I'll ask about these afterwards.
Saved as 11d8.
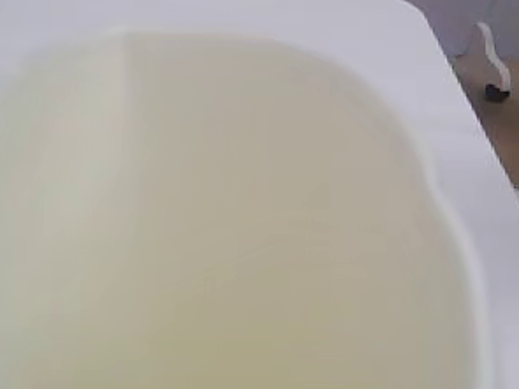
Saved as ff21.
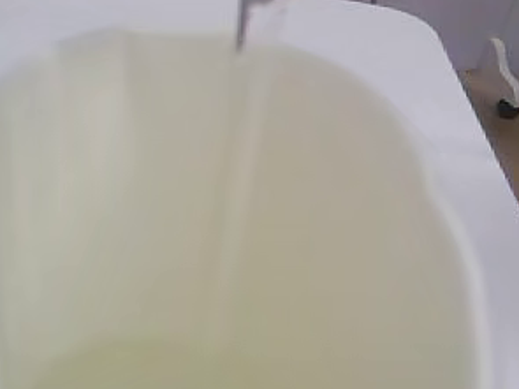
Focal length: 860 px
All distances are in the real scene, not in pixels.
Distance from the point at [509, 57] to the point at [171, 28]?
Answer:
My estimate is 1.763 m.
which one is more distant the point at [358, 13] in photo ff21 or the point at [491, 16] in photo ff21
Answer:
The point at [491, 16] in photo ff21.
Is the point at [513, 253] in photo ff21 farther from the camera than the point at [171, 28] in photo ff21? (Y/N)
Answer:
N.
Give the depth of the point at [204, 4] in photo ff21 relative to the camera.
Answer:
I'd estimate 0.486 m.
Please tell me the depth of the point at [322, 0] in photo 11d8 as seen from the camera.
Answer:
The camera is 0.514 m from the point at [322, 0] in photo 11d8.
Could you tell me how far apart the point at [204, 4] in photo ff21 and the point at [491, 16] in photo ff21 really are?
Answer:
Around 1.646 m, point to point.
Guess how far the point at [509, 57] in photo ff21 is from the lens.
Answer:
Close to 2.085 m.
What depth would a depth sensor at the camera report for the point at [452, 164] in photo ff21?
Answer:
Roughly 0.392 m.
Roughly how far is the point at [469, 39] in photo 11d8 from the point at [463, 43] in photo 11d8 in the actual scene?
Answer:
Straight line: 0.015 m.
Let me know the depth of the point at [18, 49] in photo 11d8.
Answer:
I'd estimate 0.393 m.
